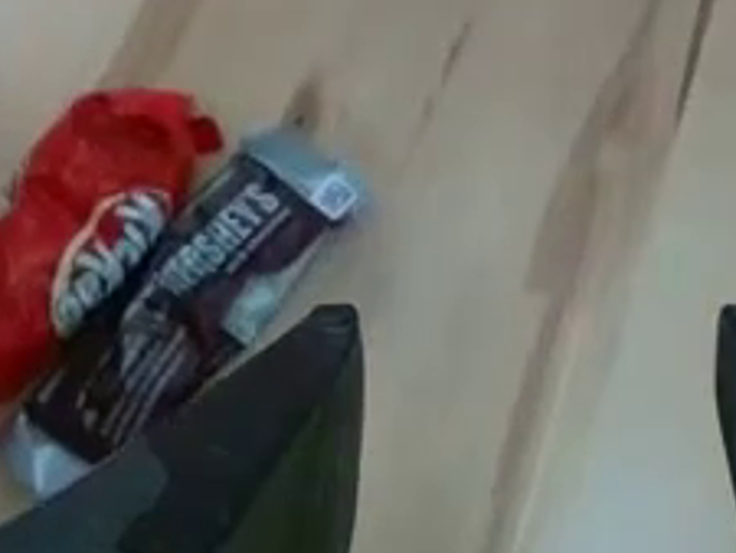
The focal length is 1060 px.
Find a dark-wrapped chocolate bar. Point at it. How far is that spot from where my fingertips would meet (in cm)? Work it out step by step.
Where the fingertips would meet: pixel (546, 349), depth ≈ 11.0 cm
Dark-wrapped chocolate bar: pixel (282, 197), depth ≈ 22.8 cm
Forward = object depth − fingertip depth = 22.8 − 11.0 = 11.8 cm
Right of the fingertips ≈ -4.6 cm
Down from the fingertips ≈ -1.2 cm
Straight-line distance = √(forward² + right² + down²) = √(11.8² + (-4.6)² + (-1.2)²) = 12.7 cm
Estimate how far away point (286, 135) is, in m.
0.24
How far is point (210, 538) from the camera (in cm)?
6.1
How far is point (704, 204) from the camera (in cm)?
24.3
